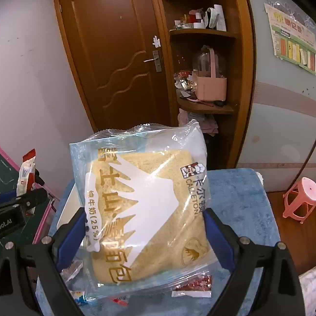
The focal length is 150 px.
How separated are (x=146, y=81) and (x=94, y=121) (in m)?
0.705

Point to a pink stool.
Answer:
(301, 199)

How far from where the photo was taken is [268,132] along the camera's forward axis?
67.4 centimetres

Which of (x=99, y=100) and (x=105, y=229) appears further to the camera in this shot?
(x=99, y=100)

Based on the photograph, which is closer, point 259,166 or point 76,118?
point 259,166

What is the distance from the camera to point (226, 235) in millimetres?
77

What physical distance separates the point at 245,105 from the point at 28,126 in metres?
1.253

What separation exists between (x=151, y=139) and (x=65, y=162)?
1220mm

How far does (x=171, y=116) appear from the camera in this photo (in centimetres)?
136.5

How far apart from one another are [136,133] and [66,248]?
10.6 centimetres

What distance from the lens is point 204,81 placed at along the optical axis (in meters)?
0.693

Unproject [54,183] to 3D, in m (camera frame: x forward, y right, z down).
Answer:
(0.935, -0.797, 0.187)

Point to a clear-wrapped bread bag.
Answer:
[142, 207]

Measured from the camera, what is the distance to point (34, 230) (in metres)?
0.429

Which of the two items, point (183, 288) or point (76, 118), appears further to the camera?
point (76, 118)

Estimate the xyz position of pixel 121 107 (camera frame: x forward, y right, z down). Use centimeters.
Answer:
(134.3, -34.1, -49.5)

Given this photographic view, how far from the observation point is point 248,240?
0.068m

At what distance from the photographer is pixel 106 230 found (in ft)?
0.316

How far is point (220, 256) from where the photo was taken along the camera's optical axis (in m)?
0.074
